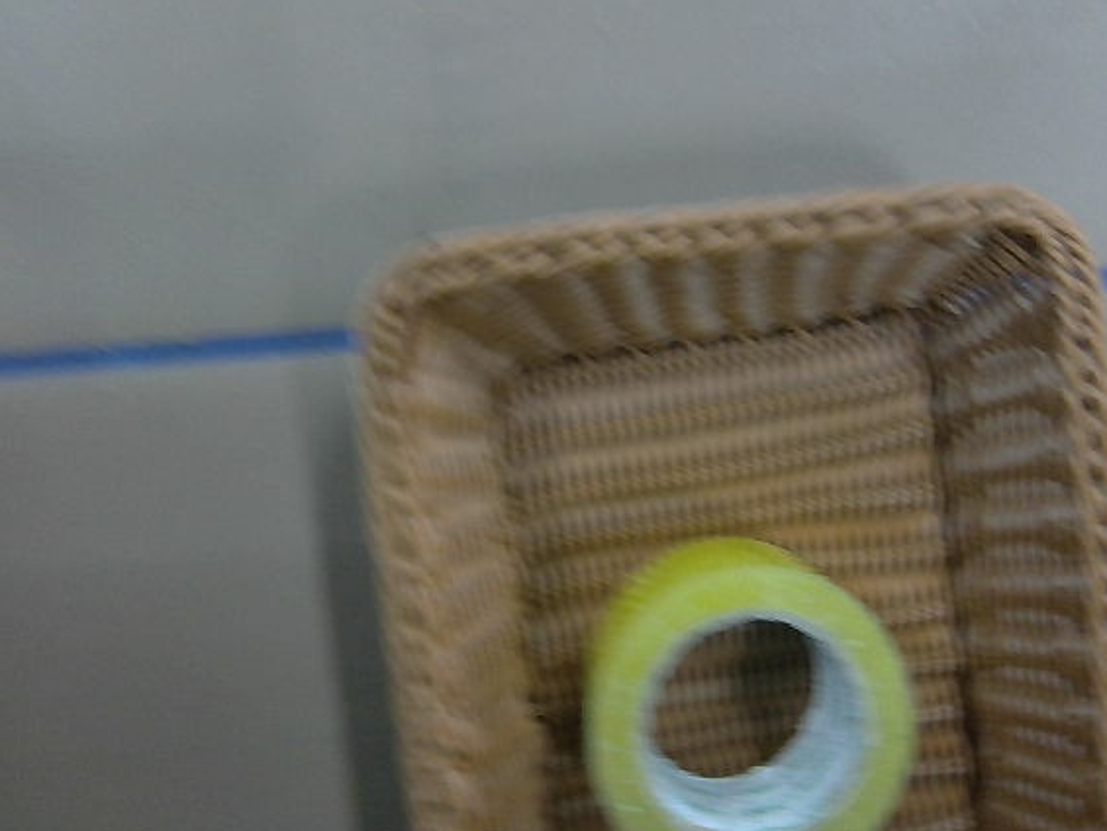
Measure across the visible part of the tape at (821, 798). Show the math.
Physical span ≈ 11.5 cm
Edge pixels: (586, 698), (910, 698)
Apparent span = 910 - 586 = 324 px
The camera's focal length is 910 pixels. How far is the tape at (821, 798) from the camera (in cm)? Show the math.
Depth = focal length × physical span / apparent span = 910 × 11.5 / 324 = 32.3 cm
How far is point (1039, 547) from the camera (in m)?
0.320
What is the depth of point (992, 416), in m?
0.335
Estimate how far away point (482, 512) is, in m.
0.344
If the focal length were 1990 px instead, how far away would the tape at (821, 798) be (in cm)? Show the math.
Depth = focal length × physical span / apparent span = 1990 × 11.5 / 324 = 70.6 cm
